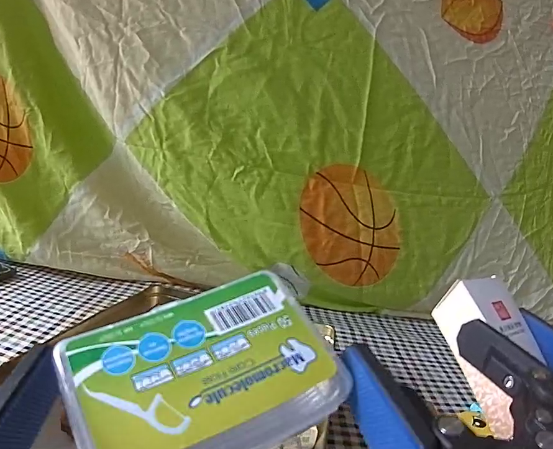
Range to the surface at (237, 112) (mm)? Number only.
462
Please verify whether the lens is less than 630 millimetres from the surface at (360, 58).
yes
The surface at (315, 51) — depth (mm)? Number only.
462
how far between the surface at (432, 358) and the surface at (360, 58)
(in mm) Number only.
395
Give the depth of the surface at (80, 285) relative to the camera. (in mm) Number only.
457
